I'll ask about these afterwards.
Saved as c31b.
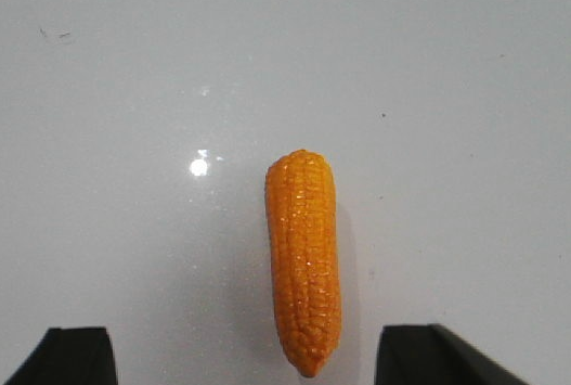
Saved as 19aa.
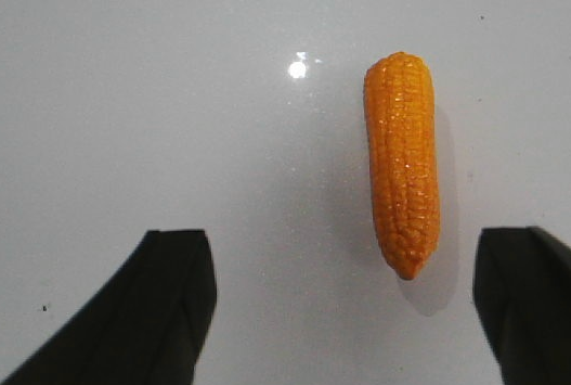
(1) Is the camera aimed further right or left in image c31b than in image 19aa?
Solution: Right
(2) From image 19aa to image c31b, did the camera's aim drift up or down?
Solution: Up
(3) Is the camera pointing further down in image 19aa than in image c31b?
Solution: Yes
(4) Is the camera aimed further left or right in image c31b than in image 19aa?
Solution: Right
